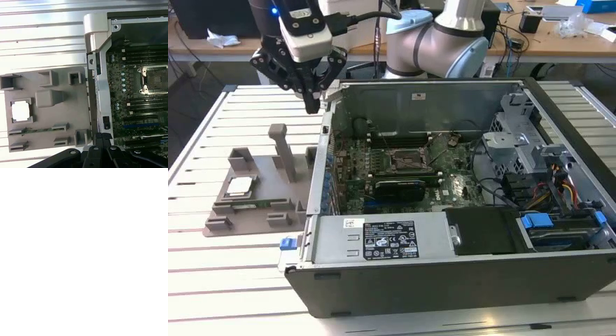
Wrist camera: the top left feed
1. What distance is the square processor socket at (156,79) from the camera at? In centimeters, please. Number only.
34.9
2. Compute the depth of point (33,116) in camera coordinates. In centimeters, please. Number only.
37.0
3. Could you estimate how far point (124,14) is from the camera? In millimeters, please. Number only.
211
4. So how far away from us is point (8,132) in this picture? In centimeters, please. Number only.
35.1
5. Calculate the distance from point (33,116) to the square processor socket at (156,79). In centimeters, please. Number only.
33.6
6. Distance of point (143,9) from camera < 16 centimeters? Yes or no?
no
